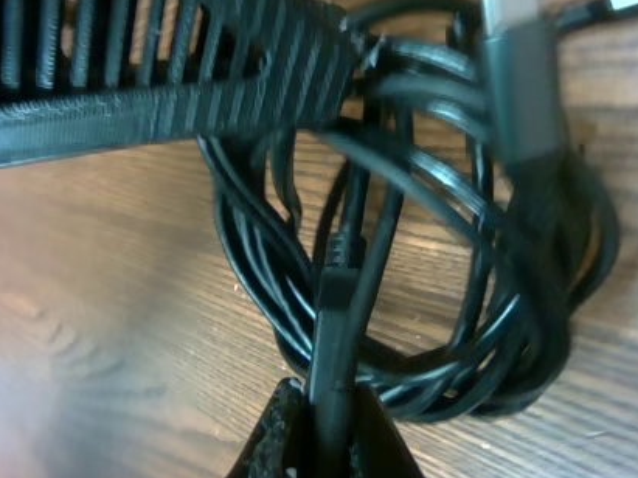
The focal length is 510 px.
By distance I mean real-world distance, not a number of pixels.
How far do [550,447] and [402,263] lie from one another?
7.3 centimetres

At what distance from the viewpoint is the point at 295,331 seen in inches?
5.32

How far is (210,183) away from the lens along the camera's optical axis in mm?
257

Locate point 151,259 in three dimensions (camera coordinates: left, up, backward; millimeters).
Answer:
(96, -12, -295)

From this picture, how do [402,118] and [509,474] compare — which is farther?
[509,474]

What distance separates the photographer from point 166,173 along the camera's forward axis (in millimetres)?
284

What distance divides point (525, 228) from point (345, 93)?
4.8 centimetres

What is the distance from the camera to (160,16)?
7.9 cm

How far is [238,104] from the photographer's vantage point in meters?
0.09

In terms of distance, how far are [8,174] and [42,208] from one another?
9.1cm

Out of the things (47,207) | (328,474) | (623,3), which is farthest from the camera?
(47,207)

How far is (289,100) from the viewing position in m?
0.09

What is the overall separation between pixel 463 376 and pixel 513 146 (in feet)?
0.22

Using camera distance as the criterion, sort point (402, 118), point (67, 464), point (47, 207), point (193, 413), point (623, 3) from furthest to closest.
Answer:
1. point (47, 207)
2. point (67, 464)
3. point (193, 413)
4. point (623, 3)
5. point (402, 118)

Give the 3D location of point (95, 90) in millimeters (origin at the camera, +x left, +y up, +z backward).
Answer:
(35, 23, -80)

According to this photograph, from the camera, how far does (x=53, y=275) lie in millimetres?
391

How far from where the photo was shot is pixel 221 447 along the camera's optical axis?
0.25m

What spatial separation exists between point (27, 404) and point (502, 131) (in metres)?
0.46

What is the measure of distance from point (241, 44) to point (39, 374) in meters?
0.41

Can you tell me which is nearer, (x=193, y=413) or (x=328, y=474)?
(x=328, y=474)

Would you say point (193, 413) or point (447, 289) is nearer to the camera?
point (447, 289)

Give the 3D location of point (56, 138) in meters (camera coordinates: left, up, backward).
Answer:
(0.042, 0.016, -0.081)

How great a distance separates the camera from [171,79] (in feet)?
0.27
